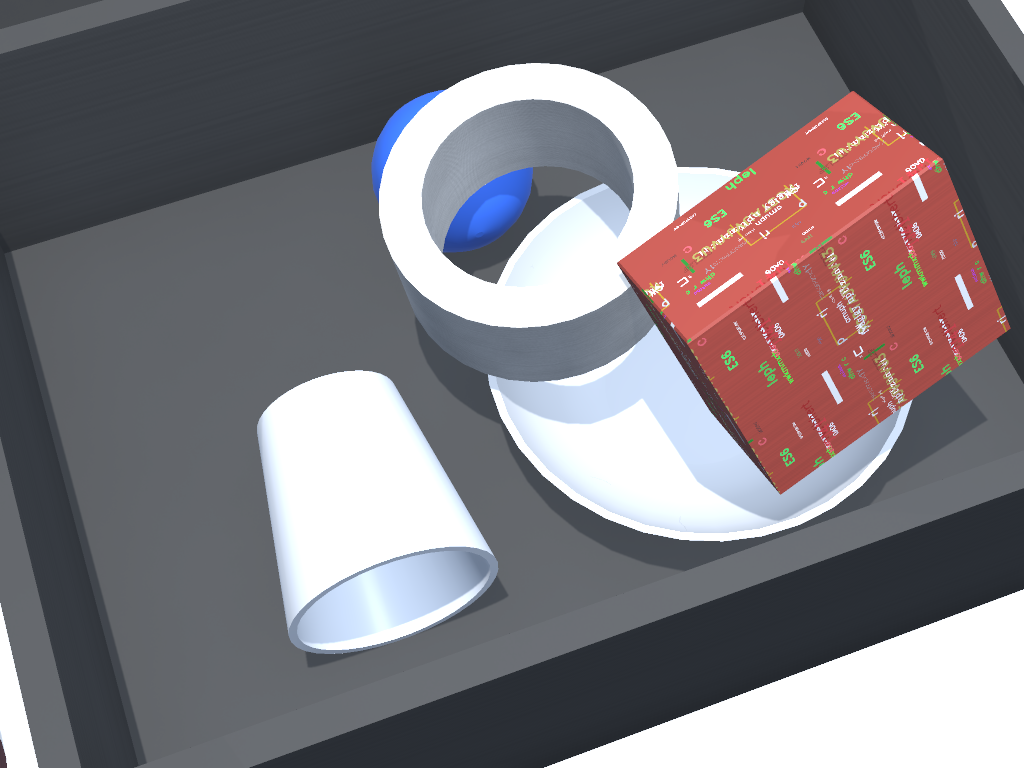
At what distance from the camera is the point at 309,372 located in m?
0.667

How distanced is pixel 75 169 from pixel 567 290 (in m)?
0.233

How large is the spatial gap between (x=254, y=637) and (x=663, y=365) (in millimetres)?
196

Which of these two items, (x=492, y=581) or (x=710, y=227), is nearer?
(x=710, y=227)

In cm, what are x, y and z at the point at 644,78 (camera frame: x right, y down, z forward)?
(6.0, -13.9, 73.7)

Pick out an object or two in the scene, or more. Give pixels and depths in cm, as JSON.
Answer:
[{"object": "cup", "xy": [364, 517], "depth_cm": 55.3}, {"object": "box", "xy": [820, 289], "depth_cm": 52.0}]

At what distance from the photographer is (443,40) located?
2.234ft

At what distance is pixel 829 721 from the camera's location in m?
0.598

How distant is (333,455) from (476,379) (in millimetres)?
110

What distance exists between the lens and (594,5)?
0.697m

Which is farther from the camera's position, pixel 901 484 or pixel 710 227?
pixel 901 484

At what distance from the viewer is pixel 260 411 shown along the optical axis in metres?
0.658

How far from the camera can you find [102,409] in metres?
0.660

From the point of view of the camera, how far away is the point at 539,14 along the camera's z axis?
68.9cm

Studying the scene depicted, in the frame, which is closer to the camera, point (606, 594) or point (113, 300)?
point (606, 594)

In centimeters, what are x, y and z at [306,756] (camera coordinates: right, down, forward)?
(-6.1, 11.0, 48.1)

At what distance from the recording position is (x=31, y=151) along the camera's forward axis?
649mm

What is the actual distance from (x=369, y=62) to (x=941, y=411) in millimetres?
275
